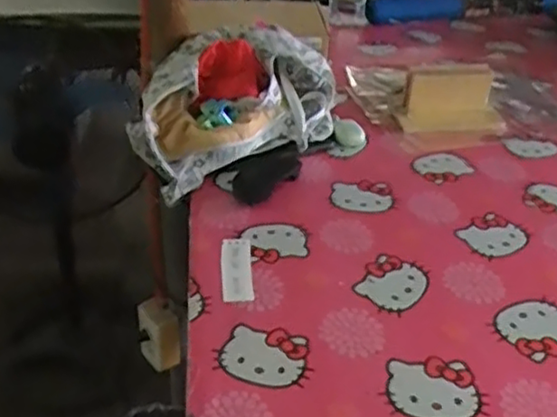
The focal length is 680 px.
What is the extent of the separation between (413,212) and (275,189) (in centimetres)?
17.3

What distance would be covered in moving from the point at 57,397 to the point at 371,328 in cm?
123.0

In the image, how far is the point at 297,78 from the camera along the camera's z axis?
0.963 meters

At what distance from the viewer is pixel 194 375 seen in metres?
0.609

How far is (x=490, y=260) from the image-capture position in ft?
2.503

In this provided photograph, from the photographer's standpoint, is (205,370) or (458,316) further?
(458,316)

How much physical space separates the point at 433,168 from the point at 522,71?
0.449 meters

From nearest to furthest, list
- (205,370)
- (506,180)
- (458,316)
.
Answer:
(205,370)
(458,316)
(506,180)

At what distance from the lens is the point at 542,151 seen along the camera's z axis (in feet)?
3.270

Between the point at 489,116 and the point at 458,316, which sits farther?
the point at 489,116

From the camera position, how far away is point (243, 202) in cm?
84.8

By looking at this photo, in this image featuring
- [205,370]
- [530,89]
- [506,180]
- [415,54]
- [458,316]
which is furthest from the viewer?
[415,54]

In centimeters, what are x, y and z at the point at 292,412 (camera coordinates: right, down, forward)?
(1.2, 17.3, 57.5)

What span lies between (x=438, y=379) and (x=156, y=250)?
651 millimetres

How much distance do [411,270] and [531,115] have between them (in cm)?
46.5

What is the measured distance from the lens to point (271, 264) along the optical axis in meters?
0.751

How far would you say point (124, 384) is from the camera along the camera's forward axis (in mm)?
1678

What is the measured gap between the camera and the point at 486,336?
2.170 feet

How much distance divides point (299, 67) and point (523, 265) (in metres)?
0.401

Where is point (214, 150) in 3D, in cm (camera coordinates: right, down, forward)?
(-8.3, -7.6, 87.9)

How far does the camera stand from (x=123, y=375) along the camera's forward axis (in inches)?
65.92

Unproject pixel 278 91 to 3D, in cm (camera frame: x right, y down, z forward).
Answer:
(-0.1, -15.9, 92.5)

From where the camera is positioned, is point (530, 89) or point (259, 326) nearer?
point (259, 326)
